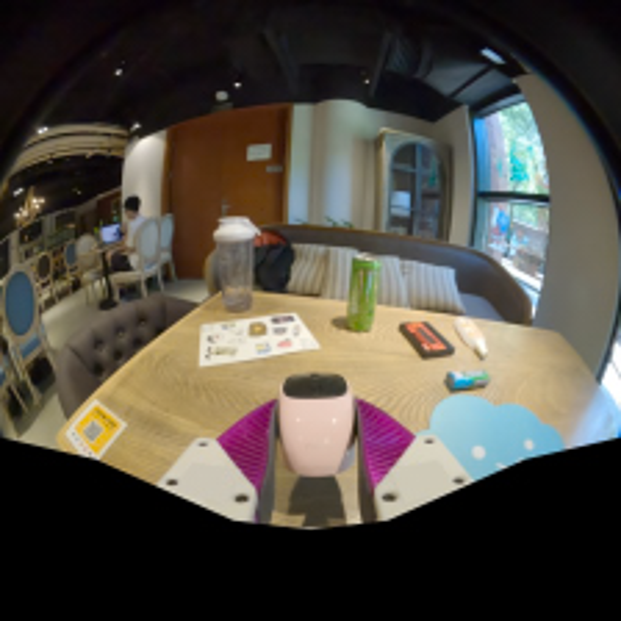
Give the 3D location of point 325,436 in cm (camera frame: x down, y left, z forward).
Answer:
(6.6, -0.8, 11.5)

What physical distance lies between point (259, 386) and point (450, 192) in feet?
9.344

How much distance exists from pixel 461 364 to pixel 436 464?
39.4 centimetres

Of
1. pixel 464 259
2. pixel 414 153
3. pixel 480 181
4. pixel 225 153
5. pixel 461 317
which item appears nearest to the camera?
pixel 461 317

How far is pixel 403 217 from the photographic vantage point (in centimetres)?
232.6

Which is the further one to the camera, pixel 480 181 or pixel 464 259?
pixel 480 181

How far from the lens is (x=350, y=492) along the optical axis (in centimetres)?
18.9

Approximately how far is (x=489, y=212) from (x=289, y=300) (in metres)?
2.269

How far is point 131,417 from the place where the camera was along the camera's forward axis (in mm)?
241

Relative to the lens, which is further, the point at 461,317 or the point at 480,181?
the point at 480,181

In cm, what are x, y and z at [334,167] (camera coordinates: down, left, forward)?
(-170.1, -27.7, 254.2)

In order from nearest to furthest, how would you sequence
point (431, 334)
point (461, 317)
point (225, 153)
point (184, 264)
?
1. point (431, 334)
2. point (461, 317)
3. point (225, 153)
4. point (184, 264)

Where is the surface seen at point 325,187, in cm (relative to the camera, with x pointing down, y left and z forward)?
(-146.5, -17.7, 263.8)

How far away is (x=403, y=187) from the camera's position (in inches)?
88.05

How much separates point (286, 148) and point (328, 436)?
10.385 feet

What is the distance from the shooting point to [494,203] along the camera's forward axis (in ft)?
5.209

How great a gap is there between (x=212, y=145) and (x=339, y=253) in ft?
9.049

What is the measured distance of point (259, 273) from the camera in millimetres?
1317

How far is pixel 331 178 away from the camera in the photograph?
2.595 m

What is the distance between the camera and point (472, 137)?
152.6cm

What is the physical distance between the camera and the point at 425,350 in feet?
1.340

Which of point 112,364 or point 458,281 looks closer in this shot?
point 112,364

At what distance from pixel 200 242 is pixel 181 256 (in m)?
0.410
